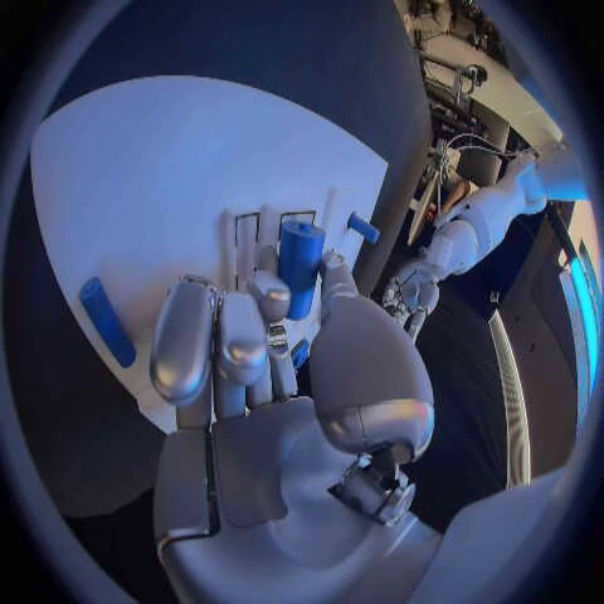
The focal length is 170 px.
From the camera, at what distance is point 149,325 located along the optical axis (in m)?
0.09

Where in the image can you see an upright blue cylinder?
(301,267)

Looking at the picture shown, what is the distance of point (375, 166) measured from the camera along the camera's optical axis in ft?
0.69

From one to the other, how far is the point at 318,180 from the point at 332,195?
3.1 centimetres

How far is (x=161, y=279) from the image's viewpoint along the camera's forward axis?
3.51 inches

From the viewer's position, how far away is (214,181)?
0.09 meters

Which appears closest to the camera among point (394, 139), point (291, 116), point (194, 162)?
point (194, 162)

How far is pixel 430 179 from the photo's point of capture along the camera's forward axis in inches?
41.92

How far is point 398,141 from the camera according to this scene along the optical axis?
222mm

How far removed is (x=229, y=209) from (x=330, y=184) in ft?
0.36

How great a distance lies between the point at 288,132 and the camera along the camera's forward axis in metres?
0.10

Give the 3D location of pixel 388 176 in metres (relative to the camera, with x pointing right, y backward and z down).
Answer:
(0.170, -0.259, -0.186)

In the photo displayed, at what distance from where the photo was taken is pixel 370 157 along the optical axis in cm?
18.9

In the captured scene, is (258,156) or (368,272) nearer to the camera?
(258,156)

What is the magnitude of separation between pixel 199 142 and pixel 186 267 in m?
0.06

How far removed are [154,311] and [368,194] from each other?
286 millimetres

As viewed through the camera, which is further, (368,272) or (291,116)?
(368,272)

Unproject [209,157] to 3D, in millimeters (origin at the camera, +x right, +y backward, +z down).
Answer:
(-51, -78, -67)
